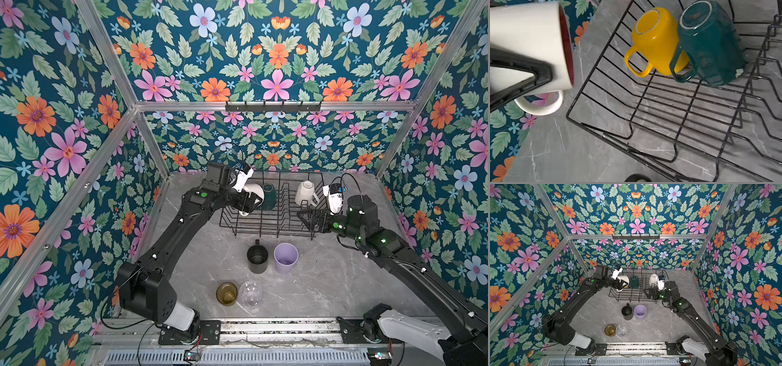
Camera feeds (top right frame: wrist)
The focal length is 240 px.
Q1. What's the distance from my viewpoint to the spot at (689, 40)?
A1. 326mm

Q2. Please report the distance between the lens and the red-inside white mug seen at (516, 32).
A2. 201mm

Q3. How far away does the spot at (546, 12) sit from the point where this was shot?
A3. 211mm

